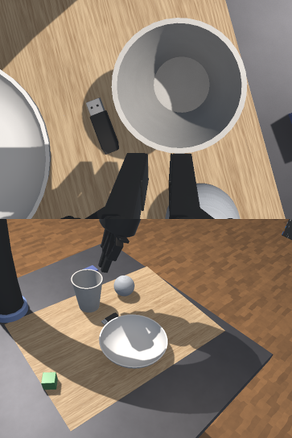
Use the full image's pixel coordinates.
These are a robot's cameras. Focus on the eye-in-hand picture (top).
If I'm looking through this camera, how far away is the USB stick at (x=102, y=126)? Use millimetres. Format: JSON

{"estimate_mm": 260}

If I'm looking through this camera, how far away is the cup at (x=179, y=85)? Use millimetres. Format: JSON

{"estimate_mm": 253}

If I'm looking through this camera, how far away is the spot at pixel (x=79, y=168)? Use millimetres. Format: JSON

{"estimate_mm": 274}

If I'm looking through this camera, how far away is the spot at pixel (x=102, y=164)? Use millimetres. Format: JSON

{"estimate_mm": 272}

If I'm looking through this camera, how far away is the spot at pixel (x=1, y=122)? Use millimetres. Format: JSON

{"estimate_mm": 276}

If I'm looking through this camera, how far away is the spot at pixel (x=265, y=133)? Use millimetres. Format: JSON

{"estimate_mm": 251}

